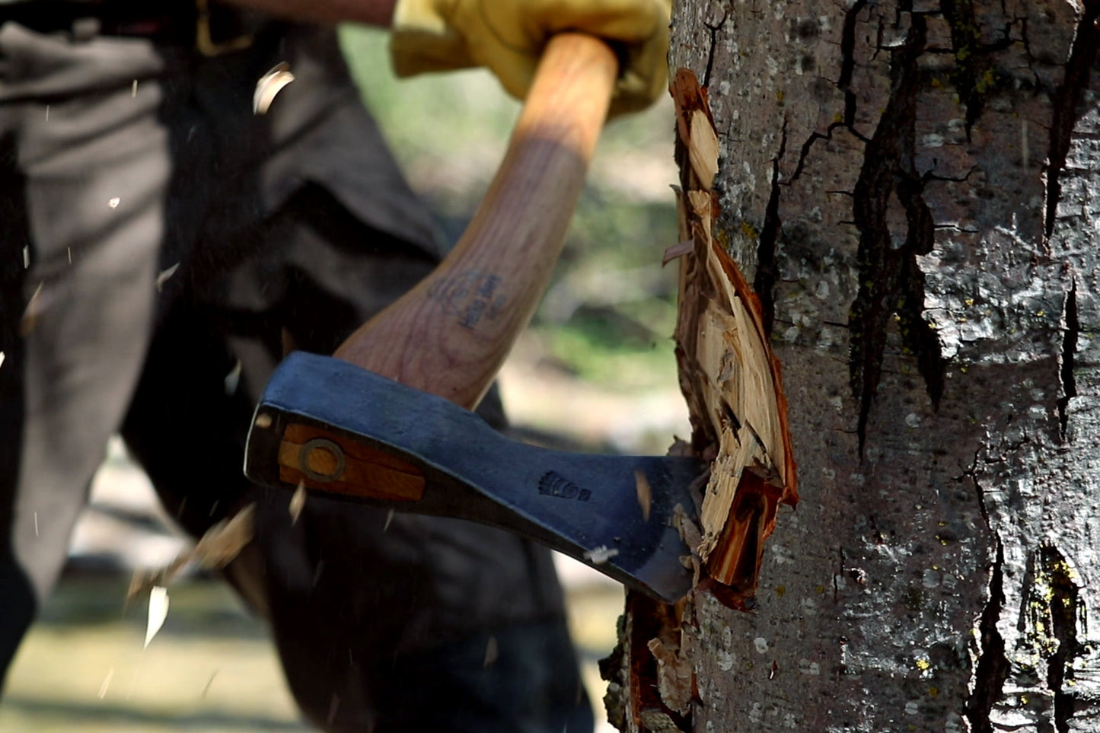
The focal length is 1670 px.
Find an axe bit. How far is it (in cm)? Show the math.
Location: (469, 471)
Endpoints: (257, 409), (690, 550)
Apparent span = √((690 - 257)² + (550 - 409)²) = 455 px
True span ≈ 17.0 cm
Depth = focal length · true span / apparent span = 1670 · 17.0 / 455 = 62.4 cm
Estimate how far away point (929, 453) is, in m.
0.53
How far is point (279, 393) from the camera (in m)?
0.62
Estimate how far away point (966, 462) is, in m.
0.53
